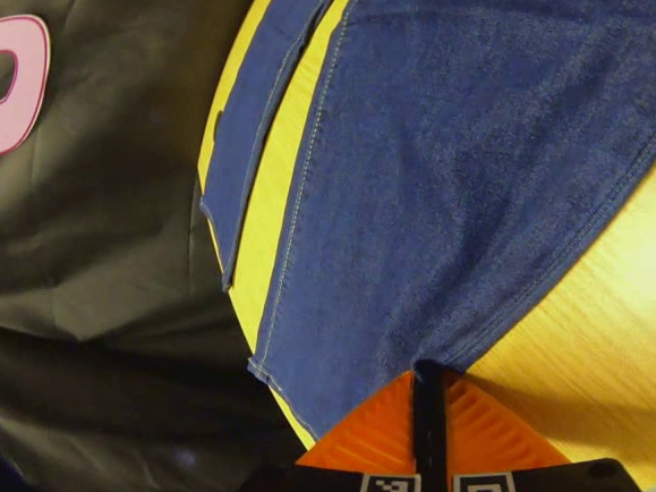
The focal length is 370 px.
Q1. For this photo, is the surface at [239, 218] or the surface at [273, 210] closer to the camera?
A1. The surface at [273, 210]

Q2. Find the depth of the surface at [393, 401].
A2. 4.3 in

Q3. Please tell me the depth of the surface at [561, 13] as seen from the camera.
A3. 2.9 in

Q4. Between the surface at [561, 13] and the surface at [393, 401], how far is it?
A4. 6.1 in

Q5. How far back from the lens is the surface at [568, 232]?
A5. 3.3 in

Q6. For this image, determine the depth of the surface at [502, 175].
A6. 4.0 in

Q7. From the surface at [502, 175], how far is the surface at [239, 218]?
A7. 11.9 in

